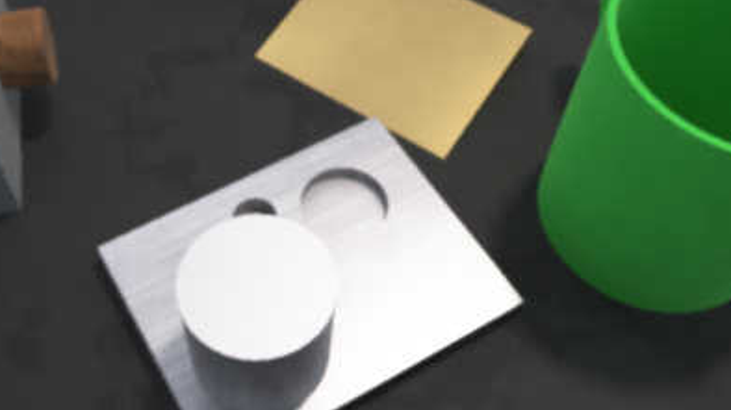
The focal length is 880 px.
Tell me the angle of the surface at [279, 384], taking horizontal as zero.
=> 90°.
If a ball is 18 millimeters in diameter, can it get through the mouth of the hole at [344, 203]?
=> Yes.
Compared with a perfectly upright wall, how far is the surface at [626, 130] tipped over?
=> 1°.
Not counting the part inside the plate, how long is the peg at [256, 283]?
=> 48 millimeters.
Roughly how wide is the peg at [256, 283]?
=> 47 millimeters.
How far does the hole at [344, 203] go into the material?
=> 6 millimeters.
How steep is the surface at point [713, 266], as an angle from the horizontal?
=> 88°.
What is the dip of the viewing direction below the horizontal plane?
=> 58°.
